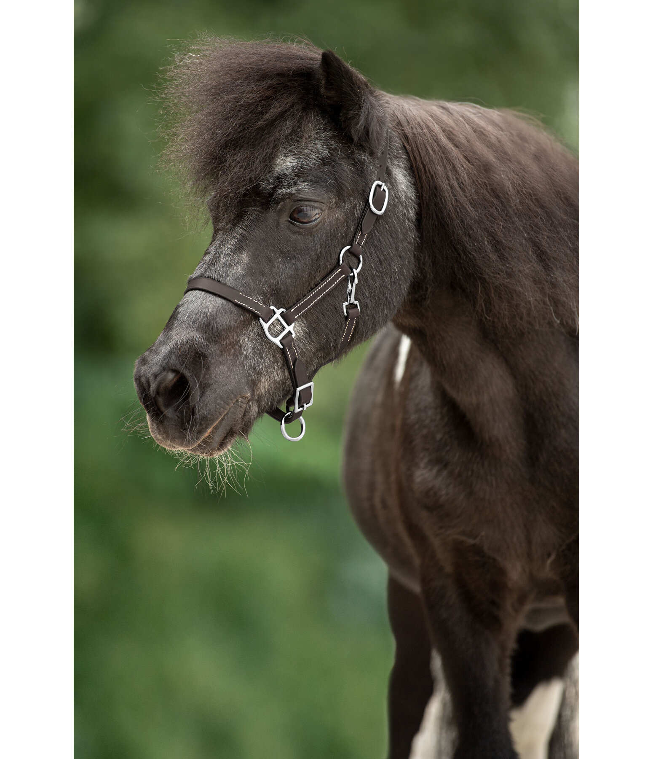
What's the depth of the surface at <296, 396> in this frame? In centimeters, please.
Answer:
approximately 129.7 cm
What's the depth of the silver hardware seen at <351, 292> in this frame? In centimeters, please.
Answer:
approximately 130.0 cm
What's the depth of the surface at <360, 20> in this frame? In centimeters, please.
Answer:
approximately 191.5 cm
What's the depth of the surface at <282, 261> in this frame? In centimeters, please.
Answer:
approximately 125.3 cm
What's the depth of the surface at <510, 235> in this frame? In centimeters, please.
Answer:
approximately 136.6 cm
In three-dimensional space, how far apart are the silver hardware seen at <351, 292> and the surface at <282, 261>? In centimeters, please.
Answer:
approximately 9.6 cm
